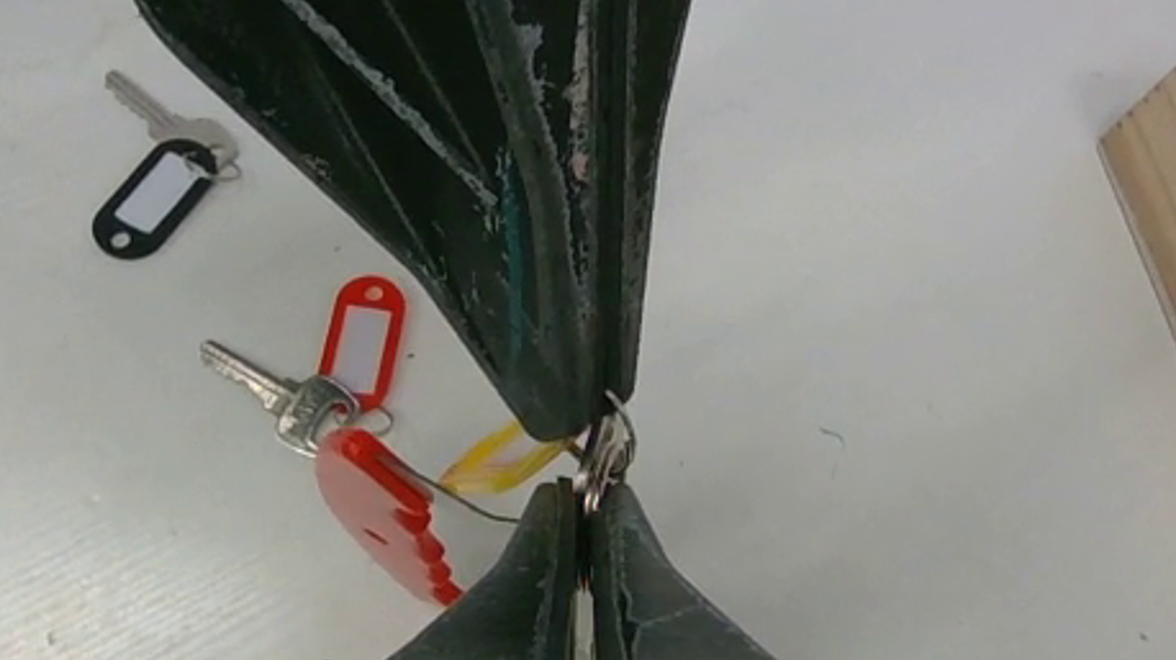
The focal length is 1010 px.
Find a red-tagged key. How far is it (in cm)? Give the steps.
Position in the image: (371, 309)
Endpoints: (330, 333), (400, 350)
Size in the image = √((400 − 330)² + (350 − 333)²) = 72 px
Physical size ≈ 2.2 cm
Distance from the camera = focal length × physical size ÷ size in the image = 1010 × 2.2 ÷ 72 = 30.9 cm
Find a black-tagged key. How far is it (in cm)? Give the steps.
Position in the image: (142, 217)
Endpoints: (107, 253), (201, 148)
Size in the image = √((201 − 107)² + (253 − 148)²) = 141 px
Physical size ≈ 4.6 cm
Distance from the camera = focal length × physical size ÷ size in the image = 1010 × 4.6 ÷ 141 = 33.0 cm
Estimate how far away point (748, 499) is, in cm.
32.5
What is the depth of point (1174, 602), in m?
0.348
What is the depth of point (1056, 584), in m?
0.340
